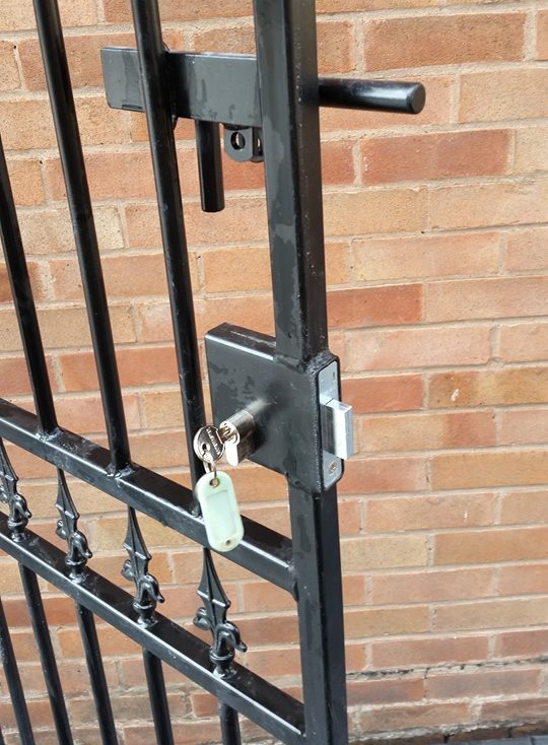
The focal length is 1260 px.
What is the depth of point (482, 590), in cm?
192.6
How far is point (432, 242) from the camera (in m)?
1.640
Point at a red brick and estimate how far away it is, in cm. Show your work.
Location: (442, 40)
Edges: (365, 46), (524, 34)
Size in pixels = √((524 - 365)² + (46 - 34)²) = 159 px
Physical size ≈ 19.1 cm
Depth = focal length · physical size / size in pixels = 1260 · 19.1 / 159 = 151.4 cm
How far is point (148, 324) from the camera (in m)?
1.716
